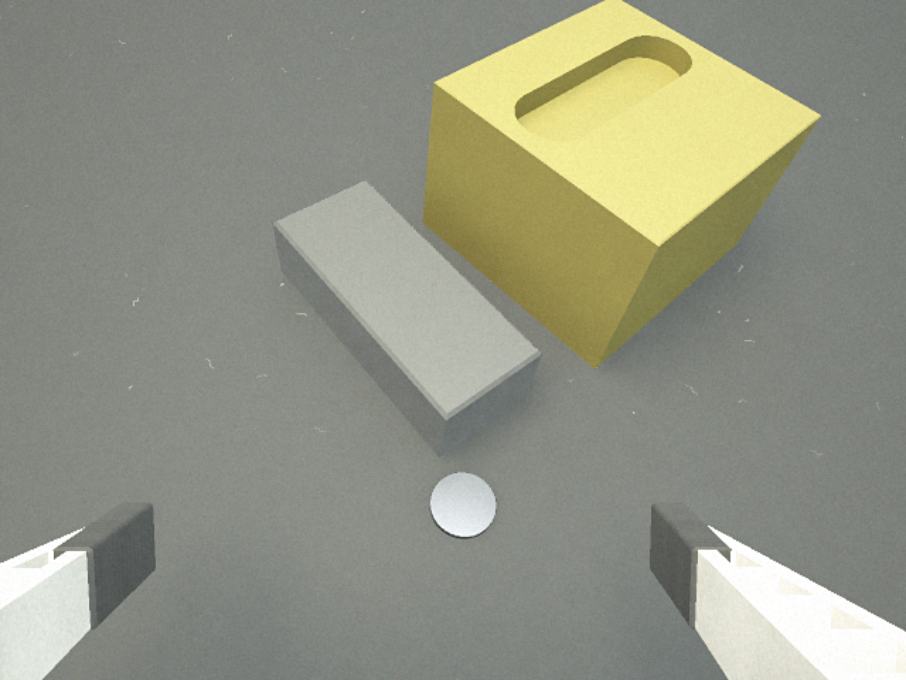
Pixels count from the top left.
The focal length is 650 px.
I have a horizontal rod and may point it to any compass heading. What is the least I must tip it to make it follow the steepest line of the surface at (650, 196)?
0°.
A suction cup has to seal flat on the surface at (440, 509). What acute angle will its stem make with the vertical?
1°.
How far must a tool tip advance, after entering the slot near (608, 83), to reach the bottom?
0.3 inches.
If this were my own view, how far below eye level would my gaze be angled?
55°.
